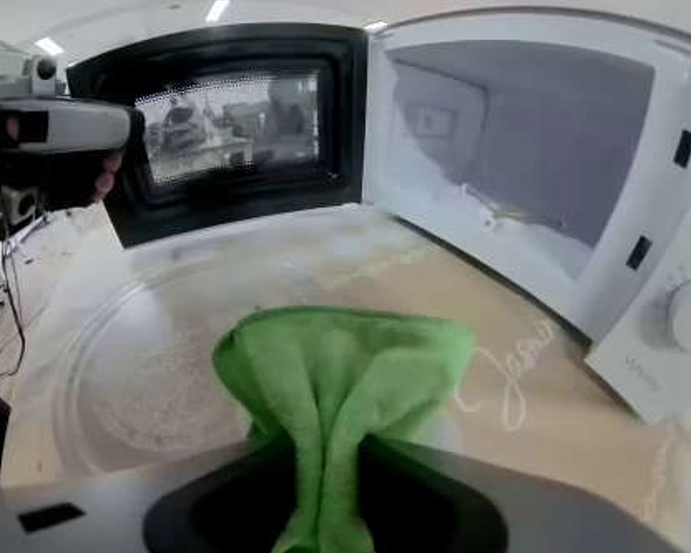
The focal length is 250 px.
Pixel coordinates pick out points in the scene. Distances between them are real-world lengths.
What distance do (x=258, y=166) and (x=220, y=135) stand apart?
6.3cm

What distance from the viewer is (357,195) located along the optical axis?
1.244ft

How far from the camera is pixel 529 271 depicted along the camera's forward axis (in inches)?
8.45

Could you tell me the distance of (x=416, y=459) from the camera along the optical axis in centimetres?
7.2

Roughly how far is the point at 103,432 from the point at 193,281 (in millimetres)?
164

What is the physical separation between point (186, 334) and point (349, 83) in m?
0.336

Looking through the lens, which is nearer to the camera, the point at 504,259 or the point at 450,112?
the point at 504,259

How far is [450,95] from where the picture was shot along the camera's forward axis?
0.357 m

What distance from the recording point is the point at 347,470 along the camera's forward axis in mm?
85

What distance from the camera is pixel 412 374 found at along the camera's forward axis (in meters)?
0.108

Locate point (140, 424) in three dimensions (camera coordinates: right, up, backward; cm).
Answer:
(-12.7, -8.8, -10.9)

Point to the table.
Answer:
(539, 440)

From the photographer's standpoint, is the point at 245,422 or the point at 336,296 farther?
the point at 336,296

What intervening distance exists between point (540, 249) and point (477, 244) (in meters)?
0.069

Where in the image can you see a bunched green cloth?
[346,391]

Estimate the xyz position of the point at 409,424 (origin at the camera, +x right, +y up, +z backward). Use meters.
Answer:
(0.031, -0.068, -0.104)

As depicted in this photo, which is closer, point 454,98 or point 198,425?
point 198,425

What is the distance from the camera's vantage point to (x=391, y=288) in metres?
0.237

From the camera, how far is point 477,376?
0.156m
